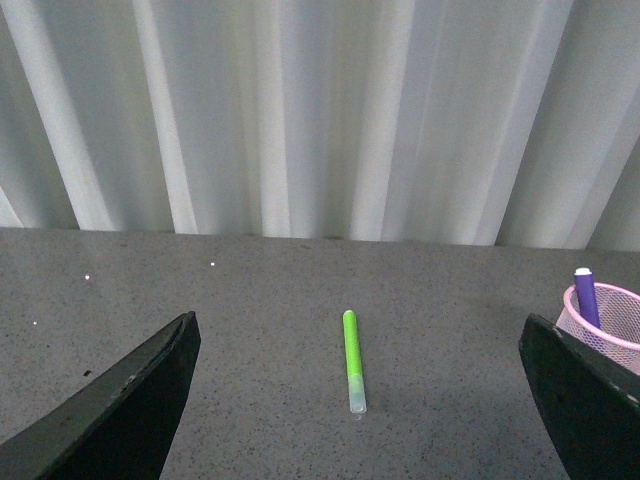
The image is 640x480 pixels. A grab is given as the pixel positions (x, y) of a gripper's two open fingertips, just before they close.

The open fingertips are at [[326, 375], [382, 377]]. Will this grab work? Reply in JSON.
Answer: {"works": true}

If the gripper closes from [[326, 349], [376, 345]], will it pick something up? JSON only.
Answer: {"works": true}

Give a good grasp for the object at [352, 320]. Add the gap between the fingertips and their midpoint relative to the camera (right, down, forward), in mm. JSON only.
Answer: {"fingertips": [[336, 358], [369, 358]], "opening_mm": 36, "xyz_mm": [36, 123, 435]}

